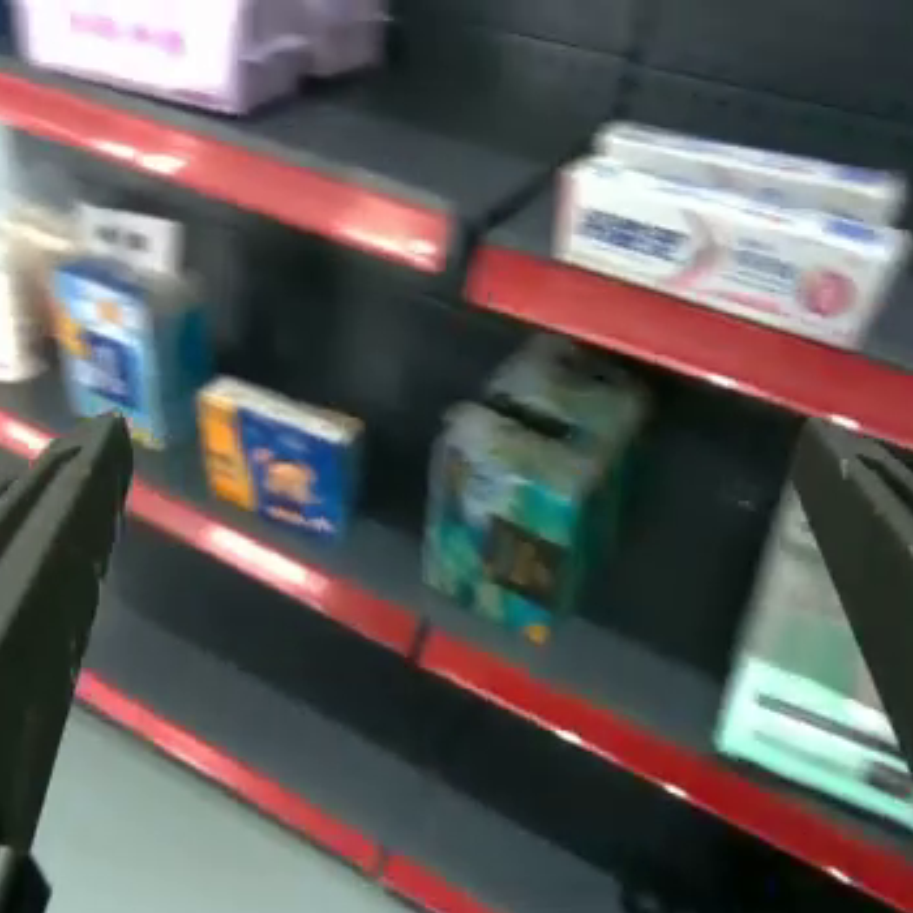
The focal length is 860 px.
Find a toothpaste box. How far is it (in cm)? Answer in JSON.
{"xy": [789, 269], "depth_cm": 48.6}
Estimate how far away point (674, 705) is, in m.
0.761
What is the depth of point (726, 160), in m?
0.550
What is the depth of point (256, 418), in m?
0.822
